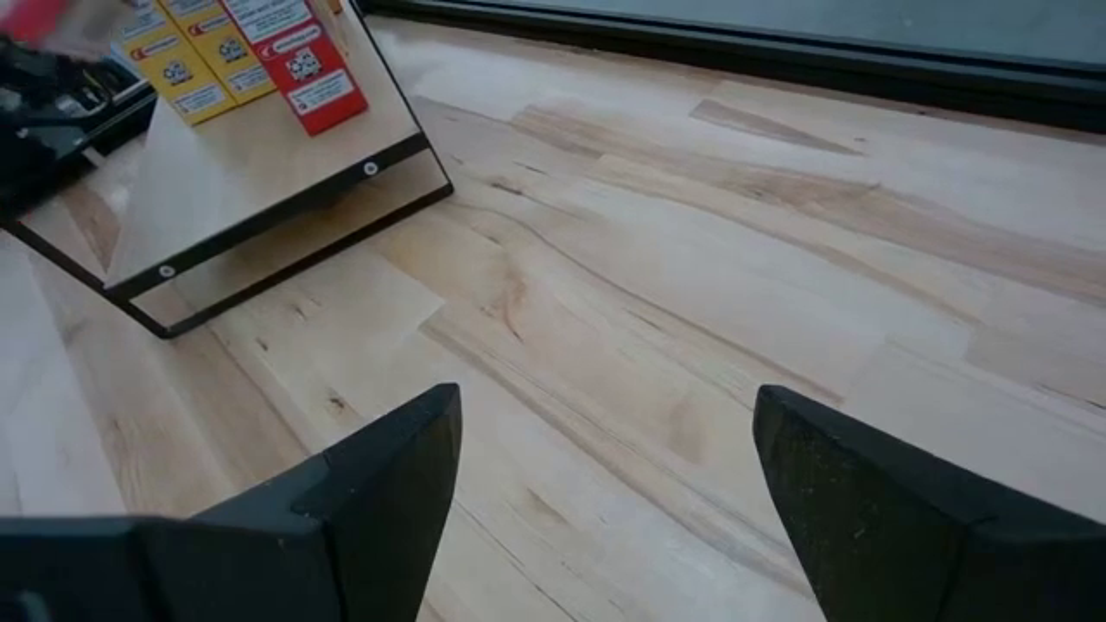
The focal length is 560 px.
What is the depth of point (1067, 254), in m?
0.220
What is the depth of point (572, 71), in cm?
42.5
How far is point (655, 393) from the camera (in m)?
0.233
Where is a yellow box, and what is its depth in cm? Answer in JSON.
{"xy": [156, 45], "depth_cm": 39.1}
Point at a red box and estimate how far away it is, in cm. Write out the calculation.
Pixel: (282, 28)
Endpoints: (268, 71), (326, 33)
Apparent size = √((326 − 268)² + (71 − 33)²) = 69 px
Physical size ≈ 4.2 cm
Depth = focal length × physical size / apparent size = 560 × 4.2 / 69 = 34.1 cm
